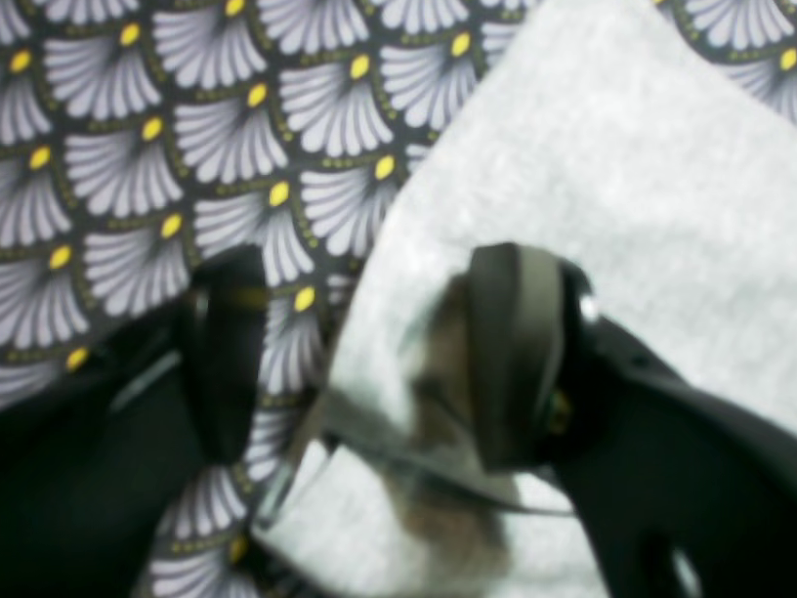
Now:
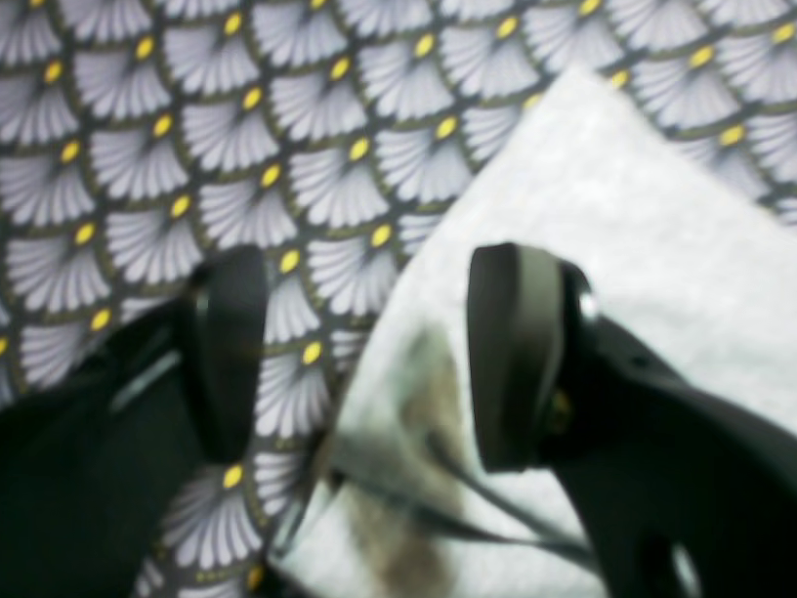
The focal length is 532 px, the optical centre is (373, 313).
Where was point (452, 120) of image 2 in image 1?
[468, 35]
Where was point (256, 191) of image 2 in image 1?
[240, 112]
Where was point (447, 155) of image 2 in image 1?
[461, 74]
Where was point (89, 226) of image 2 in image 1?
[45, 149]
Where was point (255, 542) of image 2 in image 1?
[238, 511]
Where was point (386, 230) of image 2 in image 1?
[391, 160]
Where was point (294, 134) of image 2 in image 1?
[285, 47]
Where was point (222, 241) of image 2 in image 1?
[201, 170]
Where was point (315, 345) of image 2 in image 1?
[309, 290]
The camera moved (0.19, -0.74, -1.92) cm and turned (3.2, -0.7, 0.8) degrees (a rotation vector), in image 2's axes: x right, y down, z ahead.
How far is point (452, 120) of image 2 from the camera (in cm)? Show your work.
Same point in image 1: (468, 35)
Lens distortion: small
Corrected for the turn = (468, 35) rotated by (-3.2, 0.7, -0.8) degrees = (468, 70)
Parallax in y = 70 − 120 = -50 px
Pixels from centre = 70 − 313 = -243 px
Depth = (focal length × move down − pixels from centre × move ahead) ÷ parallax = (532 × (-0.74) − (-243) × (-1.92)) ÷ (-50) = (-393.68 − 466.56) ÷ (-50) = -860.24 ÷ (-50) = 17.2 cm
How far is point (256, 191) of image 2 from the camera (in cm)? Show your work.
Same point in image 1: (240, 112)
Lens distortion: small
Corrected for the turn = (240, 112) rotated by (-3.2, 0.7, -0.8) degrees = (247, 148)
Parallax in y = 148 − 191 = -43 px
Pixels from centre = 148 − 313 = -165 px
Depth = (focal length × move down − pixels from centre × move ahead) ÷ parallax = (532 × (-0.74) − (-165) × (-1.92)) ÷ (-43) = (-393.68 − 316.8) ÷ (-43) = -710.48 ÷ (-43) = 16.5 cm
